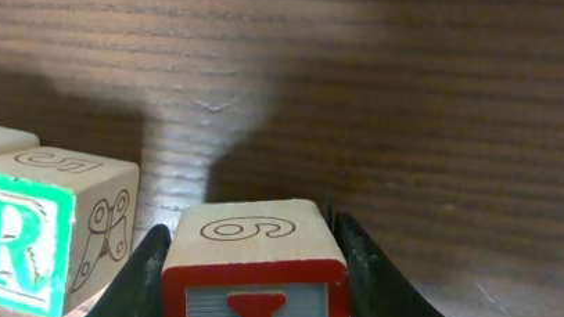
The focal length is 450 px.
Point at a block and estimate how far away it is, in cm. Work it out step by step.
Position in the image: (255, 294)
Edges: (162, 274), (347, 274)
Apparent size = 347 - 162 = 185 px
Actual size ≈ 3.0 cm
Distance = focal length × actual size / apparent size = 450 × 3.0 / 185 = 7.3 cm
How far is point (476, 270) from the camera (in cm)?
10.1
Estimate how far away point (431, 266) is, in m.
0.103
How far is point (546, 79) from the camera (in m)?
0.097
